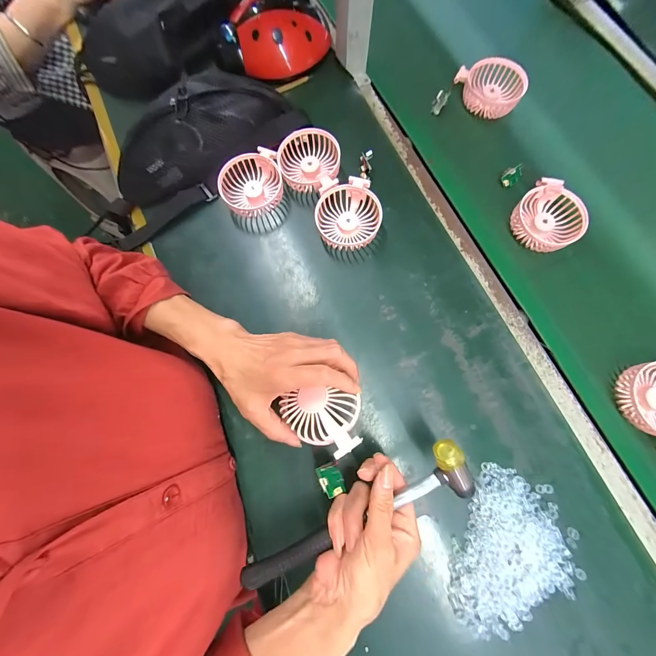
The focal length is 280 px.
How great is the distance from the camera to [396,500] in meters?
0.263

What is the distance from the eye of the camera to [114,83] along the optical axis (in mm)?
461

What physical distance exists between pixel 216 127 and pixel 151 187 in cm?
13.0

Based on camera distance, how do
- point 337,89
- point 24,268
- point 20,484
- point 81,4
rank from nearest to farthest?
point 20,484
point 24,268
point 337,89
point 81,4

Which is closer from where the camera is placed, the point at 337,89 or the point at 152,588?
the point at 152,588

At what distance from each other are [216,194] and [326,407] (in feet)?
1.175

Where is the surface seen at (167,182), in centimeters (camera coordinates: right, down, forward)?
(-23.7, -21.5, 40.9)

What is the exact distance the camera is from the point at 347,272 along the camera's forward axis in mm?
388

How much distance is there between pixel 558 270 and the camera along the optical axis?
0.379 metres

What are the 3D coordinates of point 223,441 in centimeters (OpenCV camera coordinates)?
(-11.9, 12.9, 31.5)

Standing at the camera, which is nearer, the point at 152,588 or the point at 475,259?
the point at 152,588

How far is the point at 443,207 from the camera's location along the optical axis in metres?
0.411

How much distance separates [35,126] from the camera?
0.693 m

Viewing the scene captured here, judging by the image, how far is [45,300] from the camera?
0.731 ft

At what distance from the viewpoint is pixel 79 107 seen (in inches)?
25.02

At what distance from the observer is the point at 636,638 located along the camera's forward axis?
0.280 m

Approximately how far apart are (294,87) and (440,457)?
1.895 ft

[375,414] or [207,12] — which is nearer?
[375,414]

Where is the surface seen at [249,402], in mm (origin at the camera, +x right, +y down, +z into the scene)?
(-77, 73, 271)

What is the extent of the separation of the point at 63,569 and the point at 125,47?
661 mm

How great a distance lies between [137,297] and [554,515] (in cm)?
52.3

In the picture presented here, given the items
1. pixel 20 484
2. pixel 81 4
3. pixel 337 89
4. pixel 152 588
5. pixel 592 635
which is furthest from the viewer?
pixel 81 4

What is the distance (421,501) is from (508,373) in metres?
0.189
